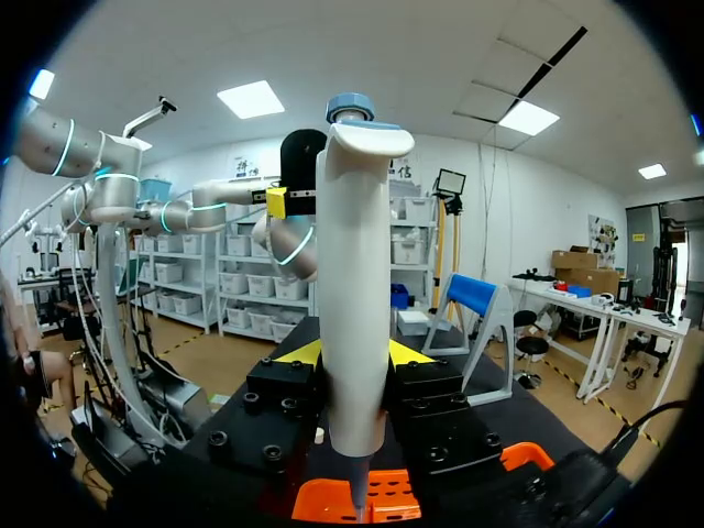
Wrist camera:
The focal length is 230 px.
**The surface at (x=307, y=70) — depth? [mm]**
about 1529 millimeters

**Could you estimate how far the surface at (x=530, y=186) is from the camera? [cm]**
about 259.0 centimeters

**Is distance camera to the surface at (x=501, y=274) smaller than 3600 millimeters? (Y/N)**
Y

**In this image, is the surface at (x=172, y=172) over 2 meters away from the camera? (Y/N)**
Y

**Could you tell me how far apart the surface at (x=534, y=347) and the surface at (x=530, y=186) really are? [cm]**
about 241.0 centimeters

